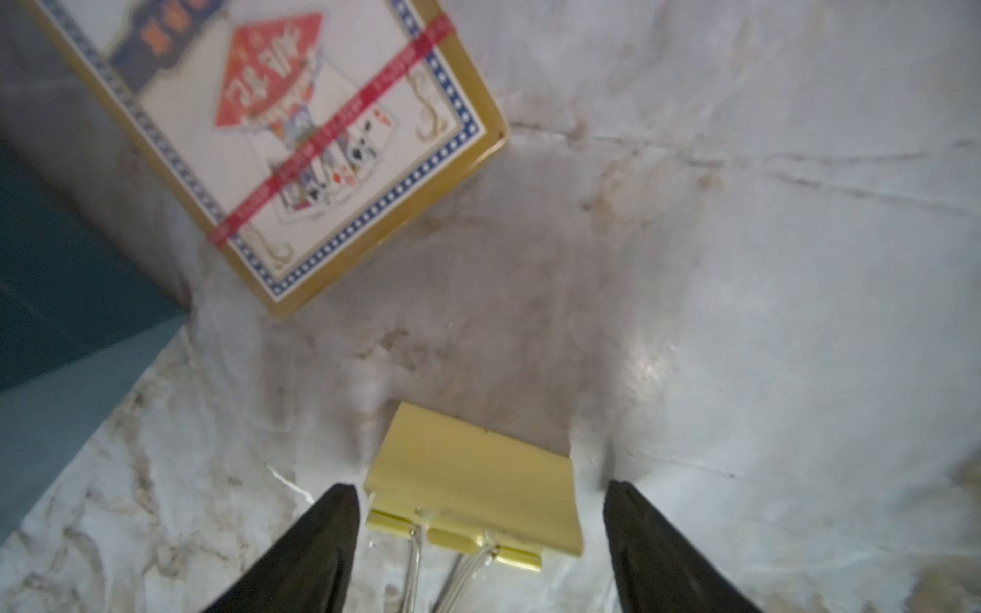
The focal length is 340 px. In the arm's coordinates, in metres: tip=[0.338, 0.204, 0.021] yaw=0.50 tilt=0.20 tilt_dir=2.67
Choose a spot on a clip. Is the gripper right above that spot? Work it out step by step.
Clip: at (472, 467)
Going straight down, the gripper lands at: (488, 479)
Error right in the picture: about -0.003 m
Error up in the picture: about 0.016 m
Picture right, in the arm's axes = (cos(yaw), sin(yaw)) = (cos(0.50), sin(0.50)) = (0.878, 0.479)
Picture up, in the arm's axes = (-sin(yaw), cos(yaw)) = (-0.479, 0.878)
Move = error right * picture right + error up * picture up = -0.003 * (0.878, 0.479) + 0.016 * (-0.479, 0.878) = (-0.010, 0.013) m
Goal = tip + move = (0.338, 0.204) + (-0.010, 0.013) = (0.328, 0.217) m
Distance to move = sqrt((-0.010)^2 + 0.013^2) = 0.016 m
Lined up (within 0.02 m)? 0.016 < 0.02, so yes
